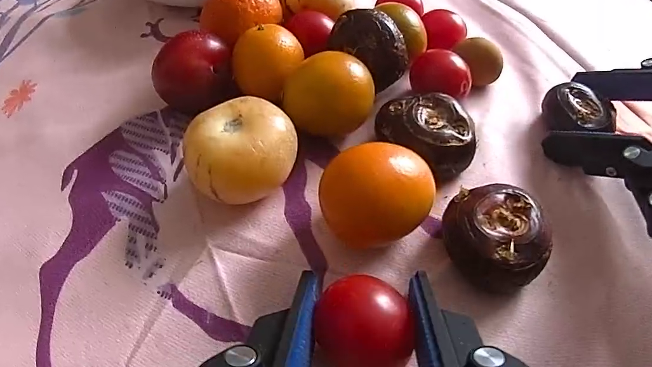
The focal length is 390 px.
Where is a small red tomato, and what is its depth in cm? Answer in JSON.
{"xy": [440, 69], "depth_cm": 17.5}
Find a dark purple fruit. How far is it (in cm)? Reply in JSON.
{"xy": [496, 232], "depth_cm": 12.4}
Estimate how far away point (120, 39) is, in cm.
21.5
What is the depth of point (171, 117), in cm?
17.6
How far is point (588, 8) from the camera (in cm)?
29.9
